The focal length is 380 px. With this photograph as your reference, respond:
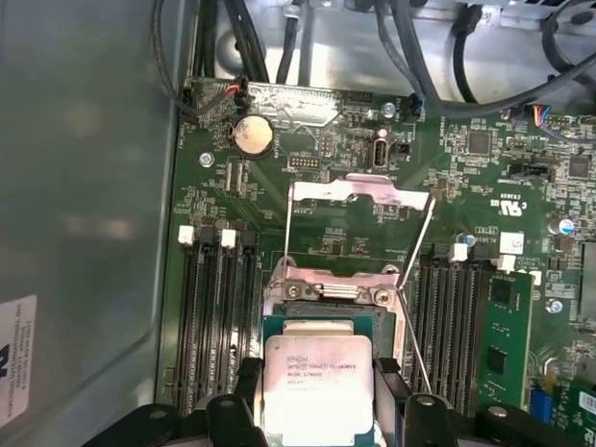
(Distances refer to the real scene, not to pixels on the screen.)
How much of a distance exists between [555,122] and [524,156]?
2.6cm

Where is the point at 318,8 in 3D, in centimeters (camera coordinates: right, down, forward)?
(1.2, -12.4, 21.9)

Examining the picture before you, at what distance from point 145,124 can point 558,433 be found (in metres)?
0.175

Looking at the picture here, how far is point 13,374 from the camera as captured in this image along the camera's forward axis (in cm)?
9.2

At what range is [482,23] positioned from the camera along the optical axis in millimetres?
224

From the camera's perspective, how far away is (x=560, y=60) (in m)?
0.197

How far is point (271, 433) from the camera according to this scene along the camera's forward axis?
0.479ft

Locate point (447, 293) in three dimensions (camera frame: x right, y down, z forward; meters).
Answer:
(0.079, 0.037, 0.201)

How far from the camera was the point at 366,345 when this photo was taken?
0.154 metres

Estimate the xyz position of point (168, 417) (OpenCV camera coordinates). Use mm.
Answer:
(-35, 52, 101)

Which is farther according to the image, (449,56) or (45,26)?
(449,56)

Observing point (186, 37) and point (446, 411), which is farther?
point (186, 37)

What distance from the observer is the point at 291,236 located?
0.201 meters

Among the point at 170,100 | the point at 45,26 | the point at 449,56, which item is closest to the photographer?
the point at 45,26

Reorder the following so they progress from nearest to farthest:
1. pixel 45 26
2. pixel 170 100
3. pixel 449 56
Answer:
pixel 45 26 → pixel 170 100 → pixel 449 56

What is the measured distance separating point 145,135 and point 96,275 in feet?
0.214

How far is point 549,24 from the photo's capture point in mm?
200

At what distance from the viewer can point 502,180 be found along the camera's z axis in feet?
0.682

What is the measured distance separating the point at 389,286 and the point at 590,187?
0.422 ft

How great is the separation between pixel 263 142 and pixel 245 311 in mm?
88

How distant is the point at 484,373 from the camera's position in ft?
0.636

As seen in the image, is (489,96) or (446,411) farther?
(489,96)

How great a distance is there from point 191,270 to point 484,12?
0.221 m
